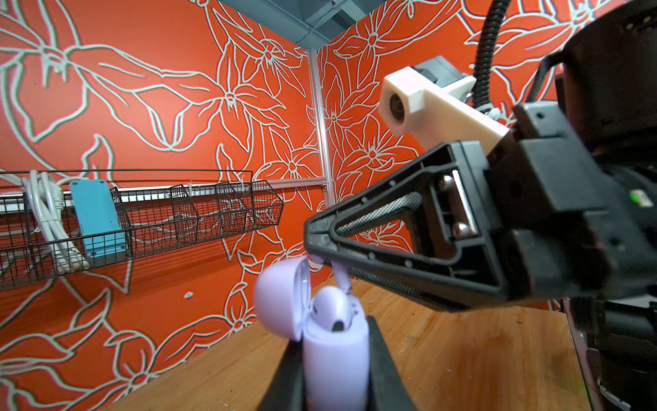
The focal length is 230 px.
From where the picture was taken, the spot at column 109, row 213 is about 0.42 meters away.
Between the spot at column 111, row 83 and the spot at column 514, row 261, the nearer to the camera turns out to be the spot at column 514, row 261.
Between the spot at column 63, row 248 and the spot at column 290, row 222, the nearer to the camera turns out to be the spot at column 63, row 248.
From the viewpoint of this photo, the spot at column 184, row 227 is 0.60 meters away.
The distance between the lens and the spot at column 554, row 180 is 0.07 meters.
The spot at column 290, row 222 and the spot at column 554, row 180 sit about 0.85 meters from each other.
